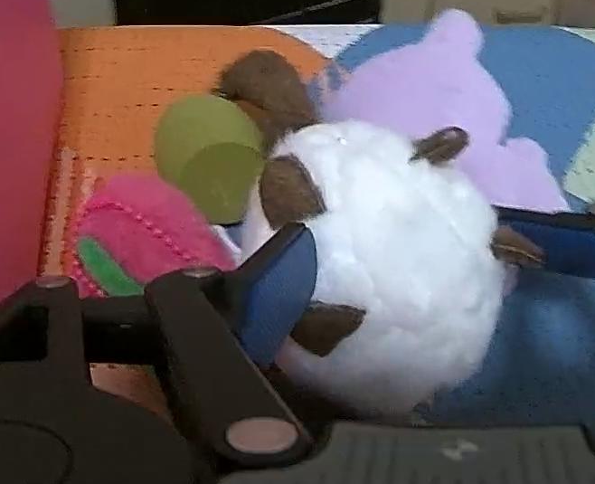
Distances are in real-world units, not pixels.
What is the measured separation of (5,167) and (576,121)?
9.64 inches

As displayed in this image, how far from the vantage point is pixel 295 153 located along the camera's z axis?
0.18m

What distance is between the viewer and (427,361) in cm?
16.4

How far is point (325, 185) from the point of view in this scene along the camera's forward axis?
168mm

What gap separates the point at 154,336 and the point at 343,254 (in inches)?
2.59

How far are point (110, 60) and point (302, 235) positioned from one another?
19.8 cm

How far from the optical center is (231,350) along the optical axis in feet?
0.29

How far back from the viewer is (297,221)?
0.17 meters

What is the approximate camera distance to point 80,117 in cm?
28.0

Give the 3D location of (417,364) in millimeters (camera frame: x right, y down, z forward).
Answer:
(28, 31, 164)

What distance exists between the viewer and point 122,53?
0.31 meters

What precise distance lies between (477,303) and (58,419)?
121mm

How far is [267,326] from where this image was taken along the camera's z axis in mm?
125

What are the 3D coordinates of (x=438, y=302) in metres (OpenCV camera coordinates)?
(0.033, 0.015, 0.161)

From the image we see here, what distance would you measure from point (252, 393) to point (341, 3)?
2.605 feet

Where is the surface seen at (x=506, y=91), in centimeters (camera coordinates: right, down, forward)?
(9.9, -7.1, 30.5)

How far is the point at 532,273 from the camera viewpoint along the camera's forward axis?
0.24 meters

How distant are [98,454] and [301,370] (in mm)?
105
